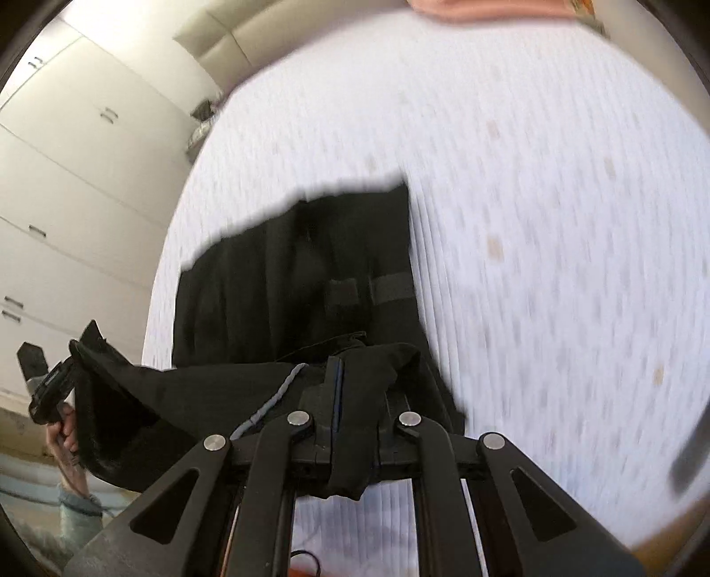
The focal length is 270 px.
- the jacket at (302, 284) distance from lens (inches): 11.9
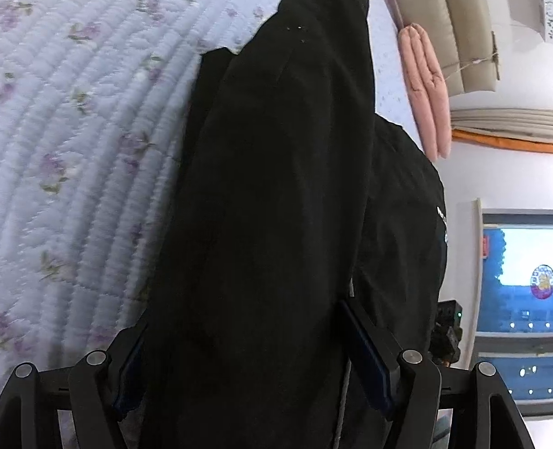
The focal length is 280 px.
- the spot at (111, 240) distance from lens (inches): 3.5
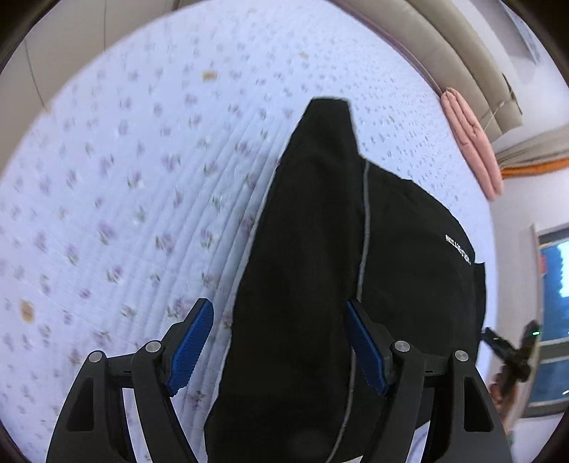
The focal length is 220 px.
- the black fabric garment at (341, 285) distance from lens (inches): 4.9
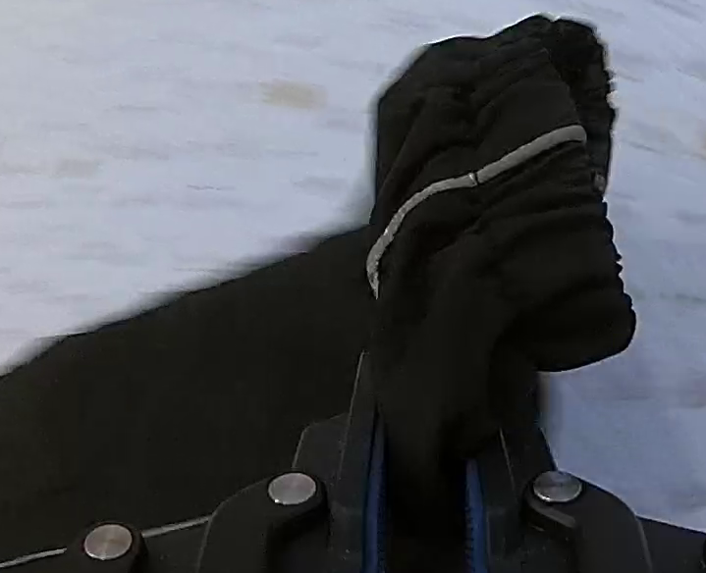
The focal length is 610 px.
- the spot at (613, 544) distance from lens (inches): 2.6
